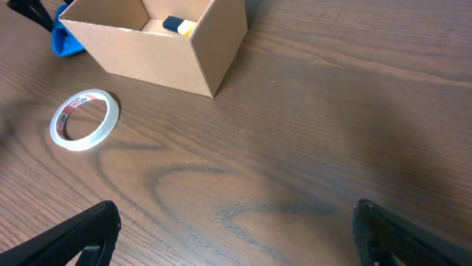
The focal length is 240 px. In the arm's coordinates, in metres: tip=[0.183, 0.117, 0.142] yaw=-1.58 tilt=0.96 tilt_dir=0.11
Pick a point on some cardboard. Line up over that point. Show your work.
Cardboard: at (141, 52)
Spot straight below the gripper: (261, 248)
Offset right in the image ≈ -0.127 m
Offset up in the image ≈ 0.205 m
Image right, in the arm's axes = (cos(yaw), sin(yaw)) = (cos(-1.58), sin(-1.58)) = (-0.009, -1.000)
Image up, in the arm's axes = (-sin(yaw), cos(yaw)) = (1.000, -0.009)
Move = offset right × image right + offset up × image up = -0.127 × (-0.009, -1.000) + 0.205 × (1.000, -0.009) = (0.206, 0.125) m
Target = tip + move = (0.183, 0.117) + (0.206, 0.125) = (0.389, 0.242) m
Length of the move = √(0.206² + 0.125²) = 0.241 m
Lined up before moving (within 0.02 m)? 0.241 ≥ 0.02, so no
